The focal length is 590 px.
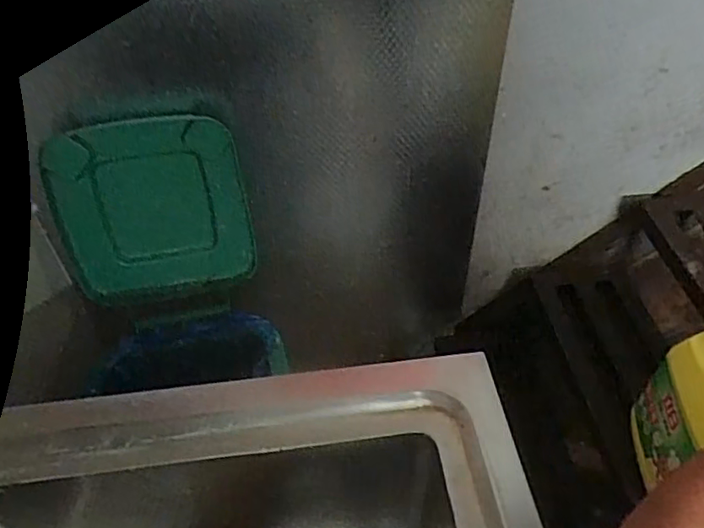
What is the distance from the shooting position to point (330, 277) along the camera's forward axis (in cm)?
136.9

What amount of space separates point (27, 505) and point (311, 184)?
0.747m

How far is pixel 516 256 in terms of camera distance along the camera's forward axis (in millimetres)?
1387

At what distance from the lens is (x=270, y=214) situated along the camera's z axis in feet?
4.002

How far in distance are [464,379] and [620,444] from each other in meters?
0.792

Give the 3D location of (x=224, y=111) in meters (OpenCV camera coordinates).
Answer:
(-0.216, -0.257, 1.004)

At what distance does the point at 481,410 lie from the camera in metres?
0.592

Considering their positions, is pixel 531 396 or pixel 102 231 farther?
pixel 531 396

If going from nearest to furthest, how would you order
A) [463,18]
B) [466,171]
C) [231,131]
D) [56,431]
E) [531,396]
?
[56,431] < [463,18] < [231,131] < [466,171] < [531,396]

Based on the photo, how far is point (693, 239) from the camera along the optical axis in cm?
121.9

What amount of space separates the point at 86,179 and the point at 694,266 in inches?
42.72

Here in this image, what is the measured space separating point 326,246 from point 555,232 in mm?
520

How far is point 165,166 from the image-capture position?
105.7 cm

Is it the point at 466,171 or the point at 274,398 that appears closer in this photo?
the point at 274,398

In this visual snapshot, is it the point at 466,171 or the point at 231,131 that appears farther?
the point at 466,171

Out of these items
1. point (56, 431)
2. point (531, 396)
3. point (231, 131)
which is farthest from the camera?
point (531, 396)

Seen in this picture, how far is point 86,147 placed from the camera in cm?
103.0

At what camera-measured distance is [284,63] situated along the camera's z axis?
37.19 inches

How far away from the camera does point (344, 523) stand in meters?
0.755

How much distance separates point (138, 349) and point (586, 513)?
3.008 ft

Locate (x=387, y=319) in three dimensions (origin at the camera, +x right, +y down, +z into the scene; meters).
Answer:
(0.085, 0.134, 1.446)

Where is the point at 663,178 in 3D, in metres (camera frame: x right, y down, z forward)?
(0.655, -0.180, 1.252)

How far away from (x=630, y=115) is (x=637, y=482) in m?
0.724
